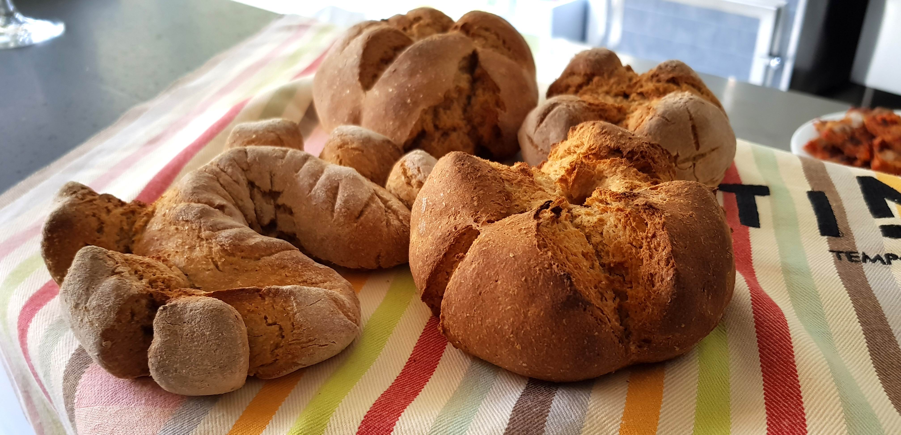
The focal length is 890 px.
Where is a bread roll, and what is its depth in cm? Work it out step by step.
Pixel: (430, 82)
Endpoints: (316, 77), (536, 87)
Apparent span = sqrt((536 - 316)^2 + (87 - 77)^2) = 220 px
Real span: about 13.5 cm
Depth = focal length * real span / apparent span = 890 * 13.5 / 220 = 54.6 cm
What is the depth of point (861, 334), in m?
0.409
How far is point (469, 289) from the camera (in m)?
0.383
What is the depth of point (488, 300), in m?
0.376
